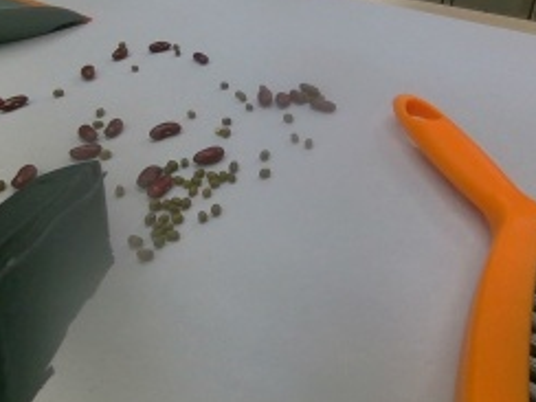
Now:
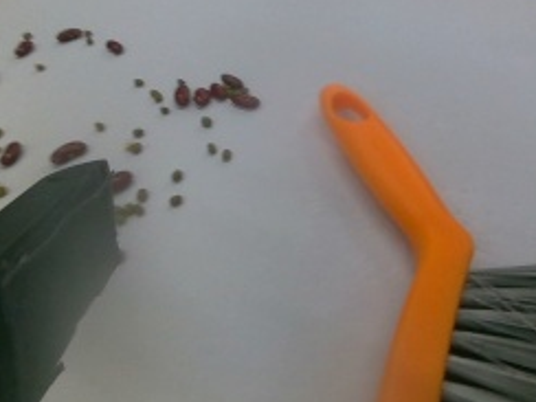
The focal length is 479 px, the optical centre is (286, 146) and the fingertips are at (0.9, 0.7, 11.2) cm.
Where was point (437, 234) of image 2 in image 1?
[513, 210]
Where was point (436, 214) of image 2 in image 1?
[510, 194]
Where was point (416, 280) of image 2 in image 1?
[493, 250]
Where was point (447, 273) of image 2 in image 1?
[524, 244]
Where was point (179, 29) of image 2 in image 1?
[257, 49]
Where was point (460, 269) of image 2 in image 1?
out of view
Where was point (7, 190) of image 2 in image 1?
[112, 154]
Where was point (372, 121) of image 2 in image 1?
[443, 121]
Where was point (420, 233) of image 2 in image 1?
[496, 209]
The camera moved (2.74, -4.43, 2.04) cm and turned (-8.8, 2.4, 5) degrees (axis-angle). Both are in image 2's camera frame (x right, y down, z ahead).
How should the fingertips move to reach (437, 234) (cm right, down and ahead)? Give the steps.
Match in image 1: (513, 210)
Lens distortion: small
With the camera's turn undone = (513, 210) rotated by (8.8, -2.4, -5) degrees = (489, 117)
Shift in y = 117 − 234 = -117 px
Pixels from centre = 117 − 146 = -29 px
Depth = (focal length × move down − pixels from centre × move ahead) / shift = (479 × (-4.43) − (-29) × 2.04) / (-117) = (-2121.97 − (-59.16)) / (-117) = -2062.81 / (-117) = 17.6 cm
Right of the camera = (x − centre x) × depth / focal length = (437 − 286) × 17.6 / 479 = 5.5 cm
Down from the camera = (y − centre y) × depth / focal length = (234 − 146) × 17.6 / 479 = 3.2 cm
From the fingertips = (right, down, depth) − fingertips = (5.5, 3.2, 17.6) − (0.9, 0.7, 11.2) = (4.6, 2.5, 6.4) cm
Would closing now pinch that exact spot? no
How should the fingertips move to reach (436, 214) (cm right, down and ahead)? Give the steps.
Match in image 1: (510, 194)
Lens distortion: small
With the camera's turn undone = (510, 194) rotated by (8.8, -2.4, -5) degrees = (486, 102)
Shift in y = 102 − 214 = -112 px
Pixels from centre = 102 − 146 = -44 px
Depth = (focal length × move down − pixels from centre × move ahead) / shift = (479 × (-4.43) − (-44) × 2.04) / (-112) = (-2121.97 − (-89.76)) / (-112) = -2032.21 / (-112) = 18.1 cm
Right of the camera = (x − centre x) × depth / focal length = (436 − 286) × 18.1 / 479 = 5.7 cm
Down from the camera = (y − centre y) × depth / focal length = (214 − 146) × 18.1 / 479 = 2.6 cm
From the fingertips = (right, down, depth) − fingertips = (5.7, 2.6, 18.1) − (0.9, 0.7, 11.2) = (4.8, 1.9, 6.9) cm
Would closing now pinch that exact spot? no
